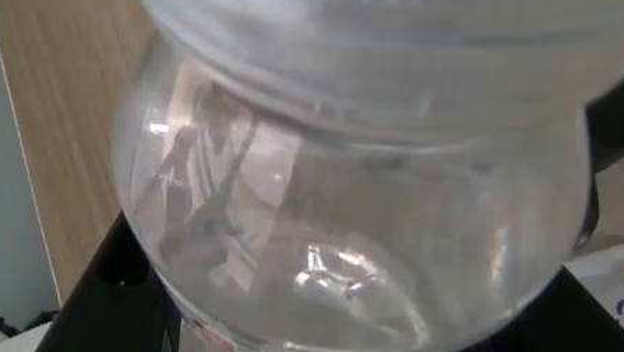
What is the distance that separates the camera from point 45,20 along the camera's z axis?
244 millimetres

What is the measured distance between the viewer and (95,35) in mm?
243

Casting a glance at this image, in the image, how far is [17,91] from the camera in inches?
8.82

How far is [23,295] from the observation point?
73.7 centimetres

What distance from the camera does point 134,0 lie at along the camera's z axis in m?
0.26

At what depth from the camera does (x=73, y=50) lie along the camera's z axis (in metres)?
0.24

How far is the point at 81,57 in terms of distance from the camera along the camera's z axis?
0.775 ft

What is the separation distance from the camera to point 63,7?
249 millimetres

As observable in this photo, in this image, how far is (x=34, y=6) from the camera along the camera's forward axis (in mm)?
247
